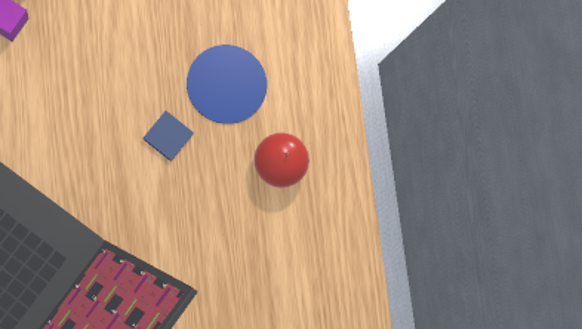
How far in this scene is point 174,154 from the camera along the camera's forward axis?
4.078 ft

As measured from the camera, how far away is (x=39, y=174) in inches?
47.84

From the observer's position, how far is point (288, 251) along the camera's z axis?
49.64 inches

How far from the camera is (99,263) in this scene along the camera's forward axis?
3.869 ft

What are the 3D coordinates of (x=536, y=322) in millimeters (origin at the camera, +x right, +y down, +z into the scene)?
(386, 249, 1652)

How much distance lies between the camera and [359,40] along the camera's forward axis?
2.332m

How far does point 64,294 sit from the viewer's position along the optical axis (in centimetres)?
118.6

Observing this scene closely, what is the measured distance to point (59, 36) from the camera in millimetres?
1249

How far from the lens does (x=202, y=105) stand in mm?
1266

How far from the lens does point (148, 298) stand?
42.10 inches
